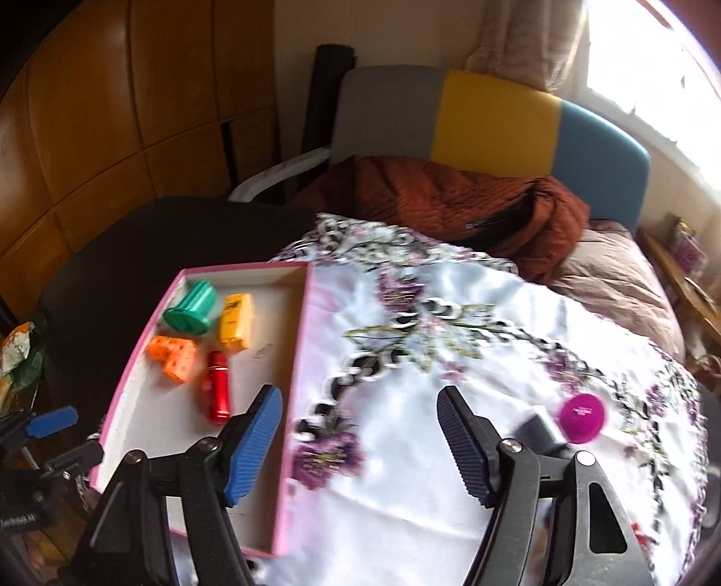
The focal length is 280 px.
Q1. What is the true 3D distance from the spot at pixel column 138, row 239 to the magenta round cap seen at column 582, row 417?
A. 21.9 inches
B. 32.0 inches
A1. B. 32.0 inches

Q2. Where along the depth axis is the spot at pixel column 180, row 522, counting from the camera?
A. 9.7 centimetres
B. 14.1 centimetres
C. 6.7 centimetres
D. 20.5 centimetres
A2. B. 14.1 centimetres

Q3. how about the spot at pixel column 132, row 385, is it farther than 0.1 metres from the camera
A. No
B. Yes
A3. B. Yes

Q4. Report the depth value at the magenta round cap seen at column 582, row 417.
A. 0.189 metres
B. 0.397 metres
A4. A. 0.189 metres

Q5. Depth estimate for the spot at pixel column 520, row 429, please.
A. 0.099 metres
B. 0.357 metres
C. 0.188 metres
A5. C. 0.188 metres

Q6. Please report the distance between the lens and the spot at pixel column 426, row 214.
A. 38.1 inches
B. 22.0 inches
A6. B. 22.0 inches

